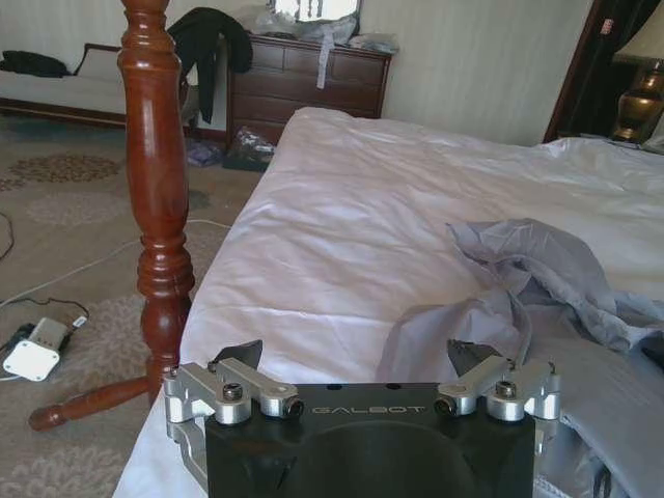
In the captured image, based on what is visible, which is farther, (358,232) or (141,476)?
(358,232)

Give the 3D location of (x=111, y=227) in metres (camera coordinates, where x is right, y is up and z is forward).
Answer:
(-1.043, 0.125, 1.904)

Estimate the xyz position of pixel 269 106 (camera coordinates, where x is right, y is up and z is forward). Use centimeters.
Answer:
(-48.9, 111.5, 307.4)

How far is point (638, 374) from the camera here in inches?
13.54

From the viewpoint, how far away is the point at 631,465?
0.251 meters

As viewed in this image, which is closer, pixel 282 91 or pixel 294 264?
pixel 294 264

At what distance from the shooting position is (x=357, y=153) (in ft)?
3.791

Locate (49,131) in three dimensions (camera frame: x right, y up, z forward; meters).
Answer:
(-2.209, 0.955, 3.141)

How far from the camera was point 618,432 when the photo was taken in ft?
0.901

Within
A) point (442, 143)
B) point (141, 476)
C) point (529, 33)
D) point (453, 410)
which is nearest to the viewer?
point (453, 410)

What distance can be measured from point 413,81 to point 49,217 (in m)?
2.867

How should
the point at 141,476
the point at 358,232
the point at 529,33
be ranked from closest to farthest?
the point at 141,476, the point at 358,232, the point at 529,33

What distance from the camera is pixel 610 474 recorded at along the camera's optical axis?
0.266 m

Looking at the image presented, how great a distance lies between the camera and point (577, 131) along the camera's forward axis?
11.549 feet

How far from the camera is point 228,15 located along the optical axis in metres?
2.739

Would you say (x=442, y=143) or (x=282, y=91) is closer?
(x=442, y=143)

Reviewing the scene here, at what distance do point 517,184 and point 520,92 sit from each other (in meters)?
2.974

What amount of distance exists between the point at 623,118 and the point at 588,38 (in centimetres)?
132.1

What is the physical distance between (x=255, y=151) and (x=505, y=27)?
226.9 cm

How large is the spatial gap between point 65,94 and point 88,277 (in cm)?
193.4

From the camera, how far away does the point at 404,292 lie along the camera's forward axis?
50.0cm

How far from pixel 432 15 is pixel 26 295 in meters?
3.333

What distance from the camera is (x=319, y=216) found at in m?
0.685
